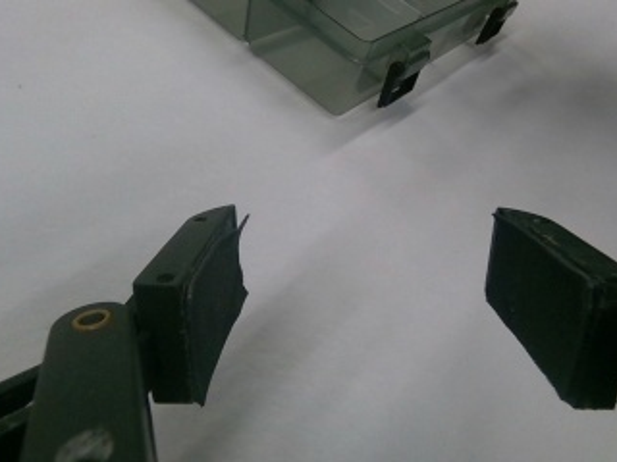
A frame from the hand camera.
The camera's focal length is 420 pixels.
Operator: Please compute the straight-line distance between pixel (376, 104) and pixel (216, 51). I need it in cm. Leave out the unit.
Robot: 8.4
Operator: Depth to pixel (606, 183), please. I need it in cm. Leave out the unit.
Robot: 22.5
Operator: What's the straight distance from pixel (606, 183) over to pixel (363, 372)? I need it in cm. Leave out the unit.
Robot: 18.8
